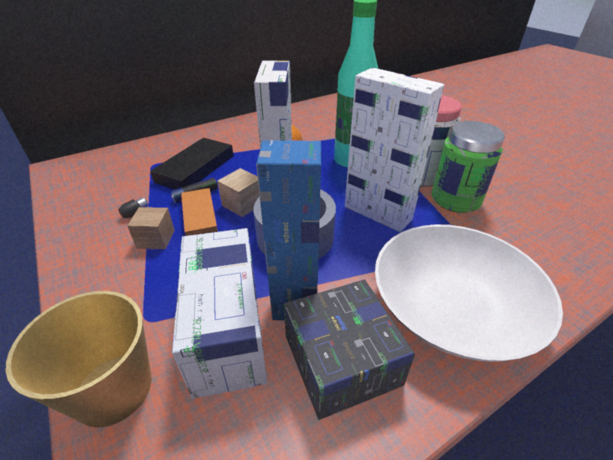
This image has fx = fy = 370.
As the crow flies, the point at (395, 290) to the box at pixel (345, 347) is 11.7 cm.
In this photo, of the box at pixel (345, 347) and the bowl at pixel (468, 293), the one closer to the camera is the box.
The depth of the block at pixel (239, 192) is 47.8 cm.
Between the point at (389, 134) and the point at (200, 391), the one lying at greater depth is the point at (389, 134).
